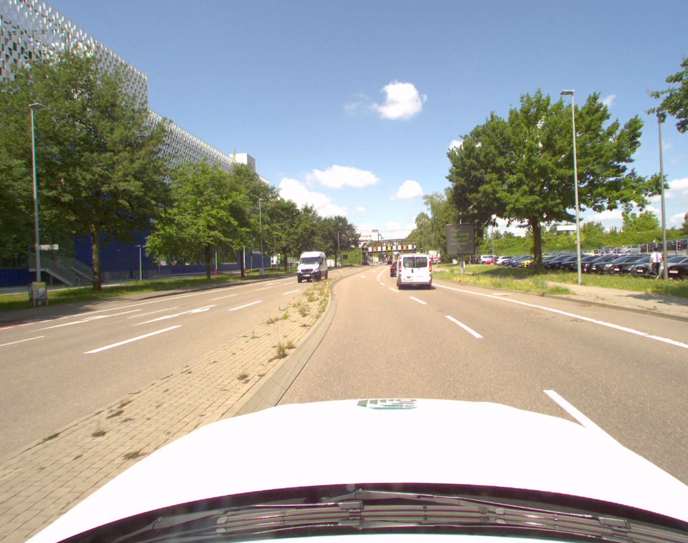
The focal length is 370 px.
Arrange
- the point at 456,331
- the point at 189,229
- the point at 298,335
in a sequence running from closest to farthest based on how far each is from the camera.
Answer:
the point at 298,335, the point at 456,331, the point at 189,229

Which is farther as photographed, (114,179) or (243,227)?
(243,227)

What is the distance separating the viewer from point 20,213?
70.5 ft

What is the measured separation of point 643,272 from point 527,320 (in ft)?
51.7

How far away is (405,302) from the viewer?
44.8 feet

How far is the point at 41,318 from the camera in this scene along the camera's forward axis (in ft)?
55.4

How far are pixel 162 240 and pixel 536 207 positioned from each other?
34.0 m

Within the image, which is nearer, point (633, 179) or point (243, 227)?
point (633, 179)

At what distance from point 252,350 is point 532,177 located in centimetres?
2456

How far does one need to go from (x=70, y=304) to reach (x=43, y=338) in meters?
12.8

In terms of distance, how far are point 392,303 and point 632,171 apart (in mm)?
23908

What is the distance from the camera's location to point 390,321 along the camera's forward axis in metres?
9.34

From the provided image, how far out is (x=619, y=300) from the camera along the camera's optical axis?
11446 millimetres

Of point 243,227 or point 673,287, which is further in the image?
point 243,227

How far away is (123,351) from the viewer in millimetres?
7749

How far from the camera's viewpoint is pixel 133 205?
26816 mm

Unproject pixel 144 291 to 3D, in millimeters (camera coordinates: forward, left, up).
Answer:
(28261, 14172, -1373)

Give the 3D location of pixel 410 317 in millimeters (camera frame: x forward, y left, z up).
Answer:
(9883, -1858, -1245)

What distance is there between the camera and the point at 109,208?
31230mm

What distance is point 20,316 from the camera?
695 inches

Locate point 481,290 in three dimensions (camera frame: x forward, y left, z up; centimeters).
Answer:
(1906, -745, -100)

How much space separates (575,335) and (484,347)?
2.29 m

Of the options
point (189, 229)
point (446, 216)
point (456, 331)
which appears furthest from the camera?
point (446, 216)
